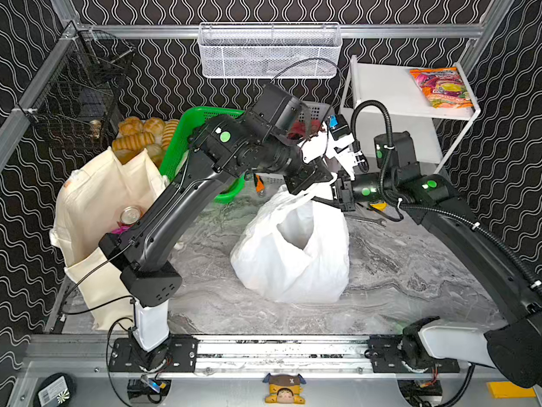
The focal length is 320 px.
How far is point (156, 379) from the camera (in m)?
0.724
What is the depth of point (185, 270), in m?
0.888
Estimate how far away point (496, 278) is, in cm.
44.8
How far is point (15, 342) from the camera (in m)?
0.730
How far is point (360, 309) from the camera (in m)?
0.830
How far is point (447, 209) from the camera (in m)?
0.511
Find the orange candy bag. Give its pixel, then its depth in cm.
(444, 88), 81.2 cm
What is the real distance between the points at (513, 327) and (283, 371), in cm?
50.9
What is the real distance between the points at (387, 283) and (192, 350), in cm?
52.9
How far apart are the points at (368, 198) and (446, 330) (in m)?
0.273
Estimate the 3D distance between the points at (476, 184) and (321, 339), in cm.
65.8
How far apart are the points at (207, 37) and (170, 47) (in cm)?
14.8
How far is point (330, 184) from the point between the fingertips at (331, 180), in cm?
2.1
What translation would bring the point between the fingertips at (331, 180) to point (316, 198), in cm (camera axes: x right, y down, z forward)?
-2.0, 4.2, 5.4
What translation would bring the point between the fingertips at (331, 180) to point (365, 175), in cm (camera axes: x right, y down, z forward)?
7.1, -0.8, 1.6
